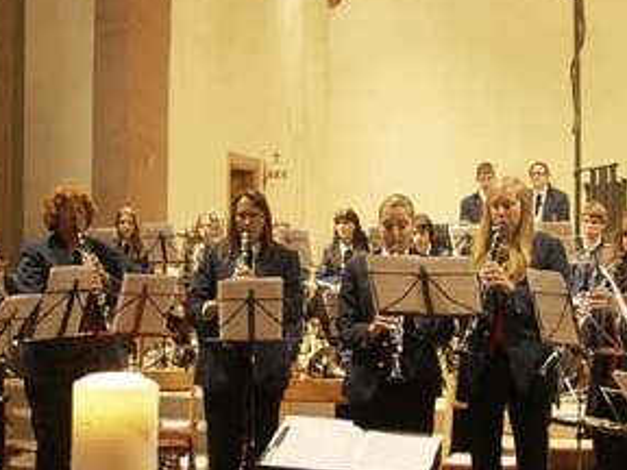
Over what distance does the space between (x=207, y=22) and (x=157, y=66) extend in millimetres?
1605

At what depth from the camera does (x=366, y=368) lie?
539 cm

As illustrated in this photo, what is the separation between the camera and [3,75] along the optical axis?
10.1 m

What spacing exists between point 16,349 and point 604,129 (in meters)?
9.32

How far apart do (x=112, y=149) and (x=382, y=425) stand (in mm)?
5285

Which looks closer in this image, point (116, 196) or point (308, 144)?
point (116, 196)

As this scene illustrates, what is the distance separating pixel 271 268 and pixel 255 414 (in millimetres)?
726

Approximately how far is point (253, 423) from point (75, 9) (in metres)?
5.58

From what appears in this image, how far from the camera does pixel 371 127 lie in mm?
16109

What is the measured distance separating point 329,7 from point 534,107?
3.15m

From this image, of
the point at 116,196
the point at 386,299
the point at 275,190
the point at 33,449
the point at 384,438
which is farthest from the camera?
the point at 275,190

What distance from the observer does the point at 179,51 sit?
1119 cm

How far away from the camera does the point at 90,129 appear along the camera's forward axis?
10072 mm

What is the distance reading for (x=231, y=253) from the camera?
5.90m

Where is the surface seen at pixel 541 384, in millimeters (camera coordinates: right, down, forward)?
(1007, 660, 5157)

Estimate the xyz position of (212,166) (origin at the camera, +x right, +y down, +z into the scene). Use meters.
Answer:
(-1.04, -0.70, 12.13)

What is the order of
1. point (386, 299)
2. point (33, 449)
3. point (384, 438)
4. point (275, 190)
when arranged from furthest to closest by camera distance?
point (275, 190) → point (33, 449) → point (386, 299) → point (384, 438)

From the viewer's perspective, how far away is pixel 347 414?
594cm

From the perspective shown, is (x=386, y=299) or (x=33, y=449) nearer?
(x=386, y=299)

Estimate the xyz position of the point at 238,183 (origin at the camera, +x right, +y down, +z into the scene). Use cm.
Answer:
(-84, -57, 1326)

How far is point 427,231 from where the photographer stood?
777 centimetres

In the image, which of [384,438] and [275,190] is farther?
[275,190]

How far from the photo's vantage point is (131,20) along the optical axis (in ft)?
33.0
